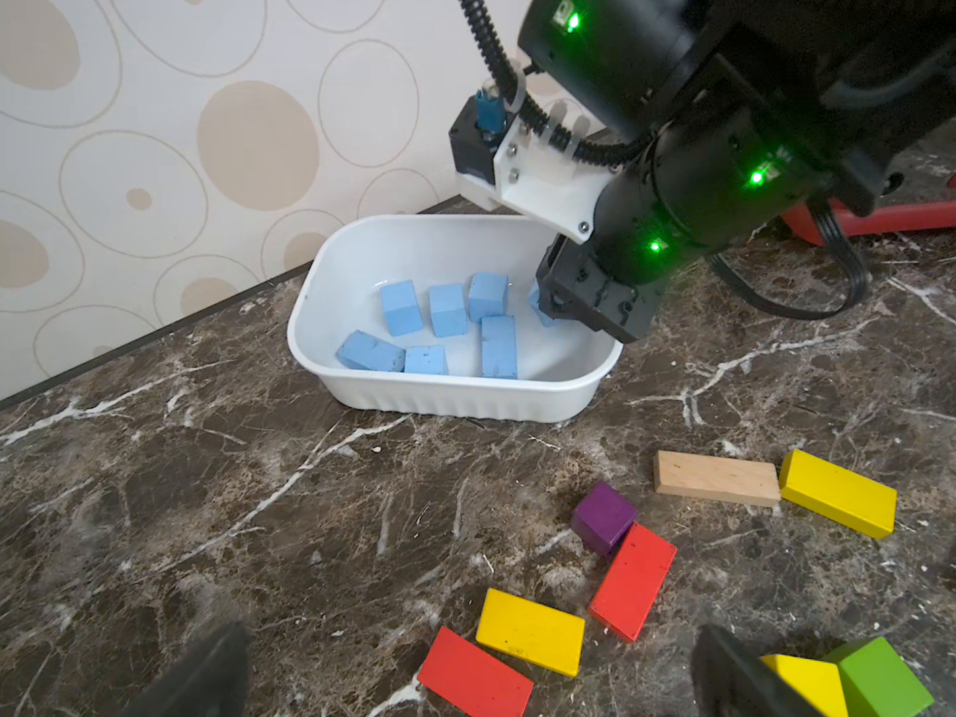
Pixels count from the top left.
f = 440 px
### how far away is the yellow cube at (527, 630) from the red block at (483, 687)
[A] 3.7 cm [B] 1.8 cm [C] 2.6 cm
A

### Please, the length of the yellow cube at (527, 630)?
[A] 14.2 cm [B] 3.8 cm [C] 5.9 cm [D] 9.2 cm
C

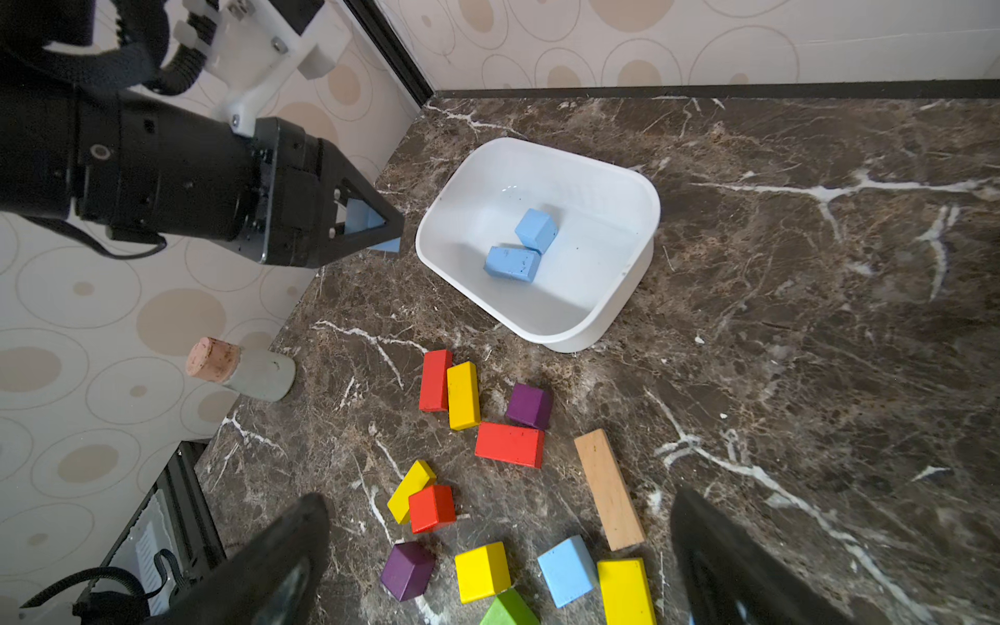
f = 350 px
### how far away is the blue cube at (567, 565) from the tan plank at (620, 519)
[A] 8.5 cm [B] 4.7 cm
B

